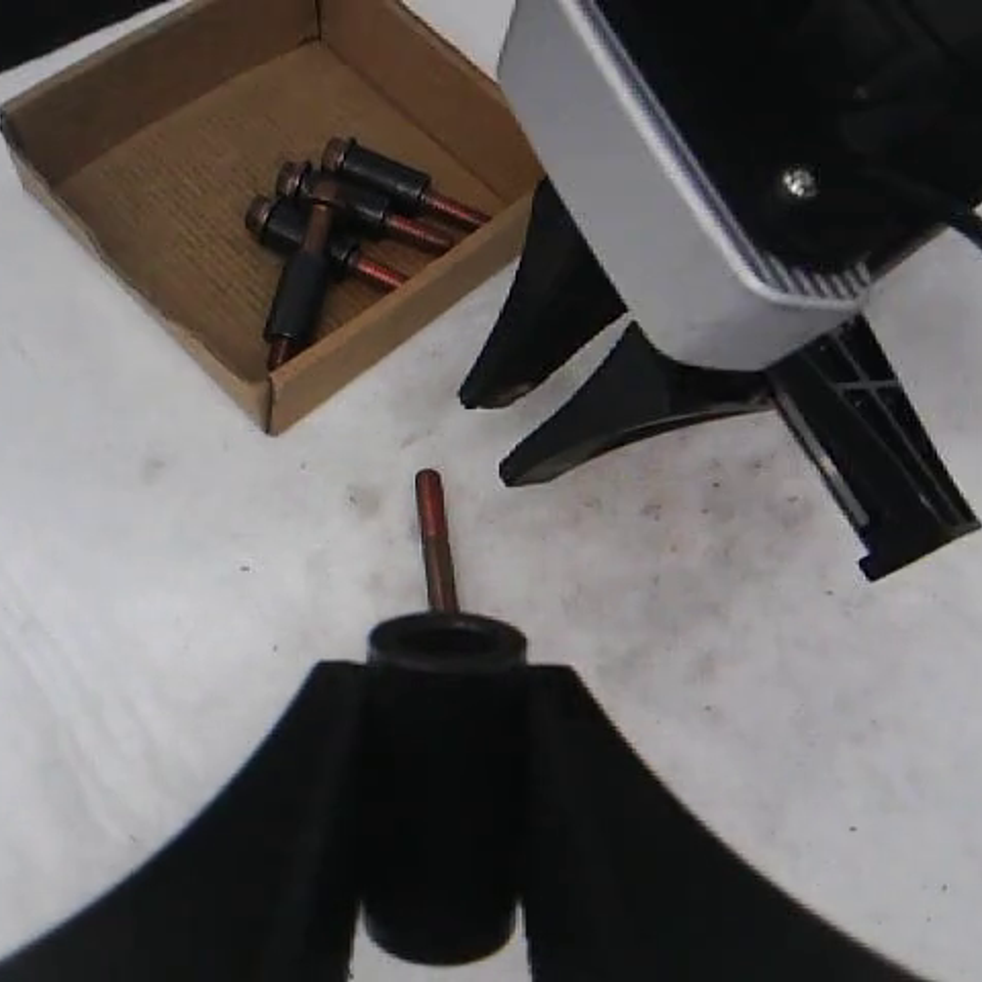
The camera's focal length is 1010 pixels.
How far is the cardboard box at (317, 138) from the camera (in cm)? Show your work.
Actual size ≈ 16.1 cm
Opposite edges: (125, 284), (443, 43)
Size in the image = √((443 − 125)² + (284 − 43)²) = 399 px
Depth = focal length × actual size ÷ size in the image = 1010 × 16.1 ÷ 399 = 40.8 cm
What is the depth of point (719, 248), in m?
0.149
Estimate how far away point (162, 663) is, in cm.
32.4
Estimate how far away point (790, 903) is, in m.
0.072
